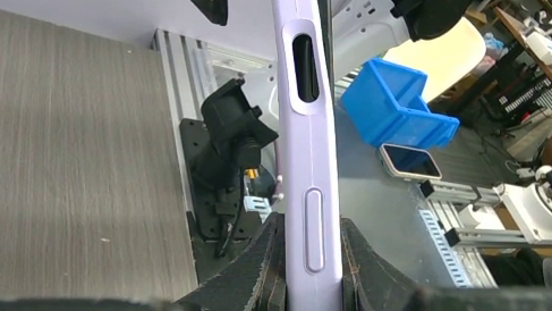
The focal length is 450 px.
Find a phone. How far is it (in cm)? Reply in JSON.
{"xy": [409, 164], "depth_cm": 91.3}
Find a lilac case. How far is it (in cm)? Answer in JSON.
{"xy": [314, 271], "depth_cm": 9.0}
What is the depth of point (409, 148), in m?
0.944
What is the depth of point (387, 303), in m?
0.075
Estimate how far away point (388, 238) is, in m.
0.754
